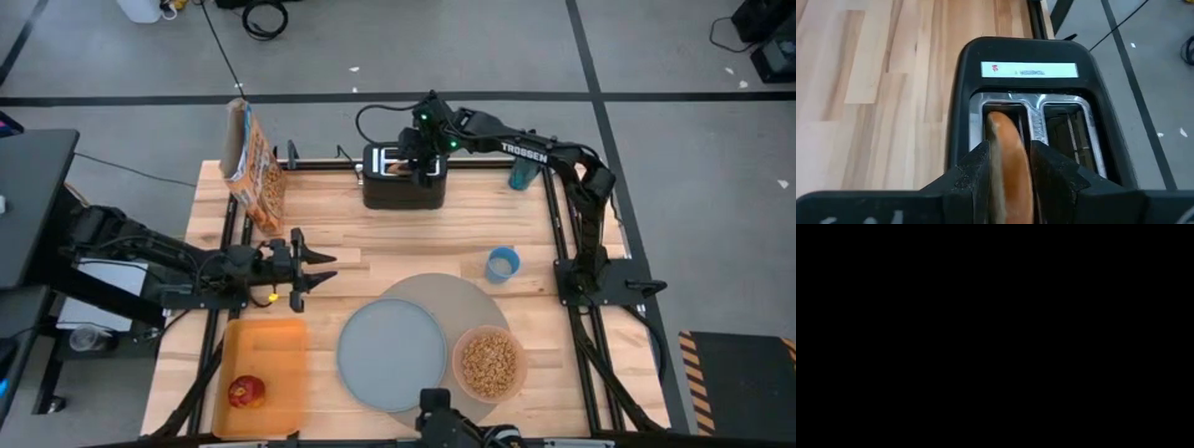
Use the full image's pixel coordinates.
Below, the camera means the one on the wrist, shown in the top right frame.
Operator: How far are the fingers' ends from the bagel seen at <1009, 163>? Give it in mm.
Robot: Roughly 9 millimeters.
